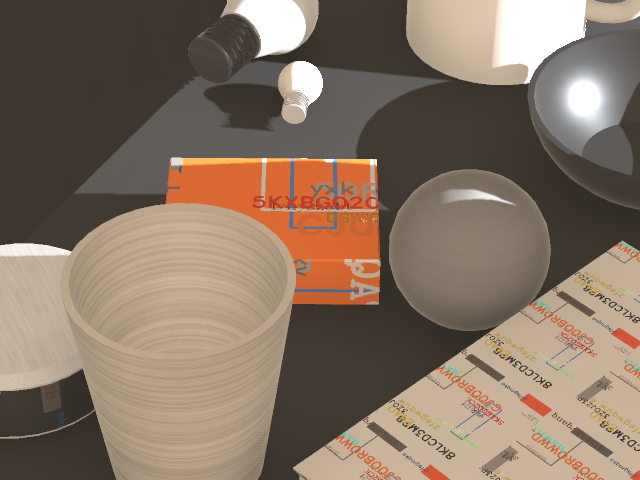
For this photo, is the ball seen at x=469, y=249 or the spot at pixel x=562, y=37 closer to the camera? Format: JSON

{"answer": "ball seen at x=469, y=249"}

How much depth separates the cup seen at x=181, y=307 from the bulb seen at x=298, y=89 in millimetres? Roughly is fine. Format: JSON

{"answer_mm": 166}

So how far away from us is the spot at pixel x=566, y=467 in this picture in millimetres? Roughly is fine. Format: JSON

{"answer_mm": 674}

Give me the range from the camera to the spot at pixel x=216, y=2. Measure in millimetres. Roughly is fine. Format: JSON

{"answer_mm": 1649}

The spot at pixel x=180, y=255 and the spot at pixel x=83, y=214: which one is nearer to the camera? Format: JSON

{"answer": "spot at pixel x=180, y=255"}

